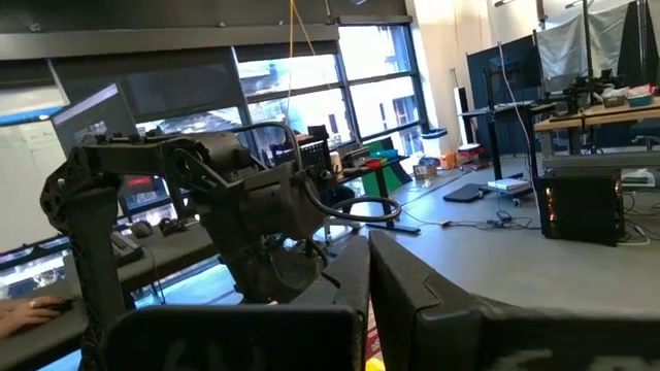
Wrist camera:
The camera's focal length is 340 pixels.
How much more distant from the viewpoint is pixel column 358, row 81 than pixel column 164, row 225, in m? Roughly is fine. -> Around 3.7 metres.
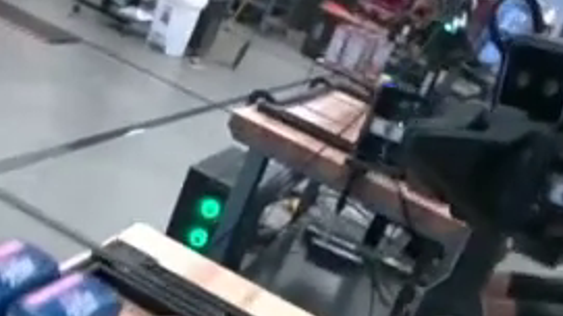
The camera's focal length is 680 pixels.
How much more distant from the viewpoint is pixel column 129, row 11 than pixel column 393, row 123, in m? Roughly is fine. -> Around 5.6 metres.
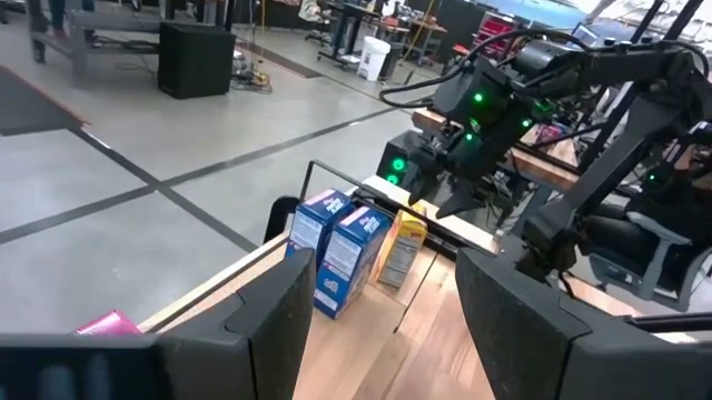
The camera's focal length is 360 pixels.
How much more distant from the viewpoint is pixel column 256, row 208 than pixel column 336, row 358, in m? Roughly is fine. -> Around 1.7 metres.
